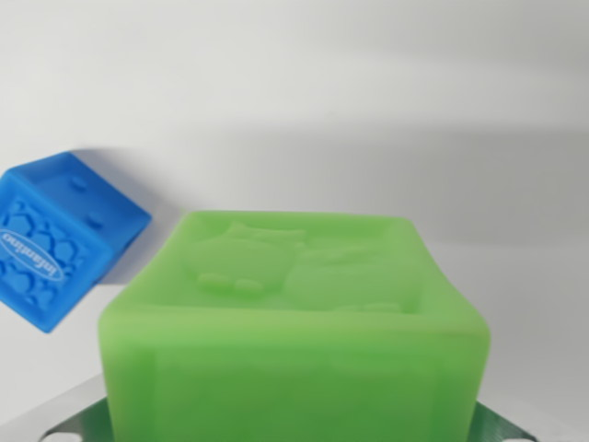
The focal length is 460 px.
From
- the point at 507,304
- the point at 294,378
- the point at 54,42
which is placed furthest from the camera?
the point at 507,304

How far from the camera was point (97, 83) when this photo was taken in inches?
9.00

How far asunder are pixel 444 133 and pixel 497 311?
0.105m

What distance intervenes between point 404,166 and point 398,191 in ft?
0.043

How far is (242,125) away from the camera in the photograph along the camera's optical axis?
23.4cm

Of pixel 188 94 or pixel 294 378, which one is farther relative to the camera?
pixel 188 94

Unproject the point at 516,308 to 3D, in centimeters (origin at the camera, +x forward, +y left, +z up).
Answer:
(26.0, -12.0, -4.8)

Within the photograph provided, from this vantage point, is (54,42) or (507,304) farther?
(507,304)

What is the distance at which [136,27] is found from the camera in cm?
22.1

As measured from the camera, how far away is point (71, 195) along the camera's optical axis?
209 mm

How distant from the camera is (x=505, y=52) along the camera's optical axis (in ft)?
0.730

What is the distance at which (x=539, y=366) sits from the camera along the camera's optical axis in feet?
0.888

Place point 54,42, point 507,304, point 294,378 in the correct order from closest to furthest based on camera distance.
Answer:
1. point 294,378
2. point 54,42
3. point 507,304

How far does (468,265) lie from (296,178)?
0.105 meters

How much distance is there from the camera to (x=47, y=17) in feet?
0.722

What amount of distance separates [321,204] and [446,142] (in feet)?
0.231

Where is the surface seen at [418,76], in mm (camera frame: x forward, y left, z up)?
(226, -56, 70)

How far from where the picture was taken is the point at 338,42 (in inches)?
8.74

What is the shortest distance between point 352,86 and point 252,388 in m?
0.181

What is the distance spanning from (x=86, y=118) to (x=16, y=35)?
48mm

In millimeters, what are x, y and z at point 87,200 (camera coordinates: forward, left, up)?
(217, 99, 10)

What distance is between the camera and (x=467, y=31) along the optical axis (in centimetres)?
22.0
